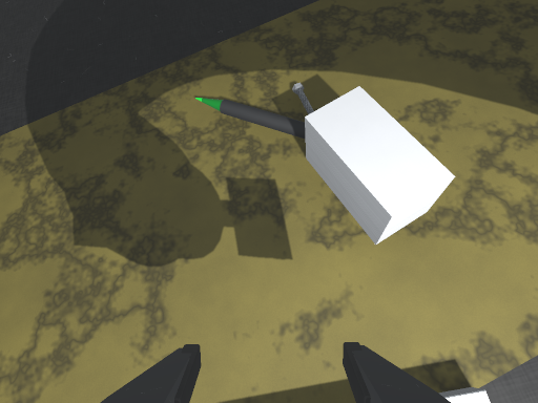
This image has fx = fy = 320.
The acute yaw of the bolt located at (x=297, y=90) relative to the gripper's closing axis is 72 deg.
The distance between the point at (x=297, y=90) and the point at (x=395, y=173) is 14.3 cm.
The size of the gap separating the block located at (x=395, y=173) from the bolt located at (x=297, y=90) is 2.6 cm.
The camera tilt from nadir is 26 deg.
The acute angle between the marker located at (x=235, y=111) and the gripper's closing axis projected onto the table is 26 deg.
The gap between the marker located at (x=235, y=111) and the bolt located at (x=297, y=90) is 0.7 cm.
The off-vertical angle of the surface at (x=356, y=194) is 0 deg.
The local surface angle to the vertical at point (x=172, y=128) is 90 deg.
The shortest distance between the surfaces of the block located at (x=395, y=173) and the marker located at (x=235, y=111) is 0.4 cm.
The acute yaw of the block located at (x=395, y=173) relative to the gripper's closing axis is 60 deg.
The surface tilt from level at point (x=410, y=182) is 0 deg.
